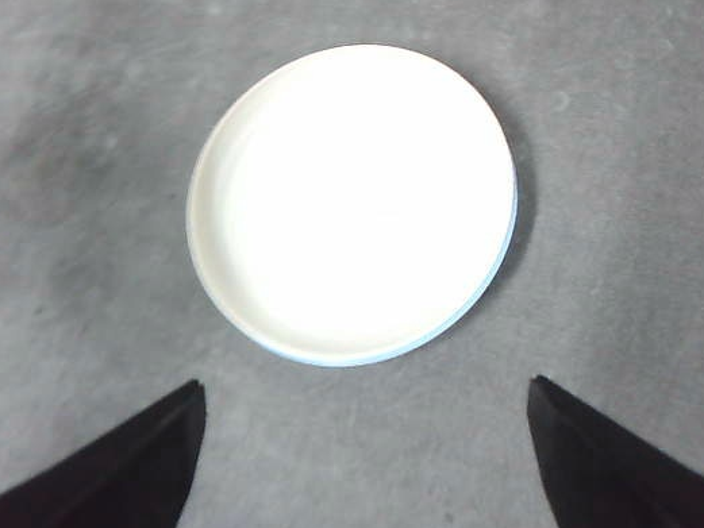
[request] Ignore everything else; how wide is the white plate at (353, 199) in cm?
[reply] 20.6
